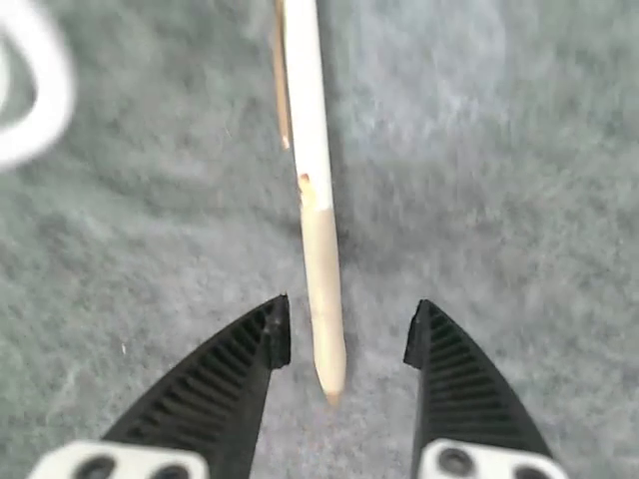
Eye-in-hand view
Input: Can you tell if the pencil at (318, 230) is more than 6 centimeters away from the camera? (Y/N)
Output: Y
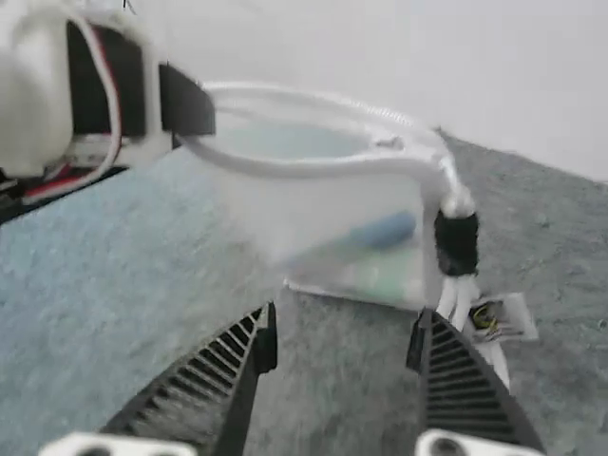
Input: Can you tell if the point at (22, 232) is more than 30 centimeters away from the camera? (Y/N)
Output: Y
